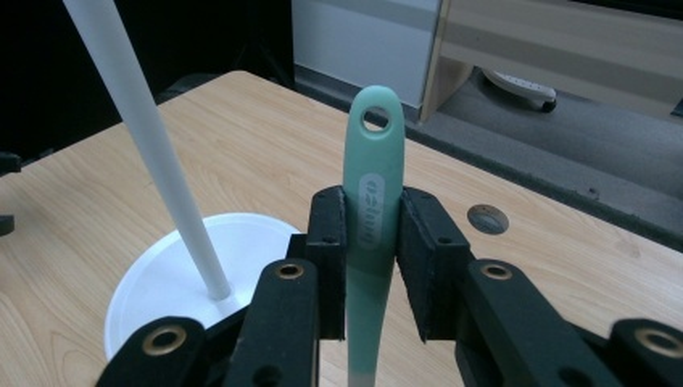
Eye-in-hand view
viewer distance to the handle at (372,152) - 92 millimetres
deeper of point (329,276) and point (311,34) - point (311,34)
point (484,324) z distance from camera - 62 millimetres
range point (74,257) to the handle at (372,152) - 418 millimetres
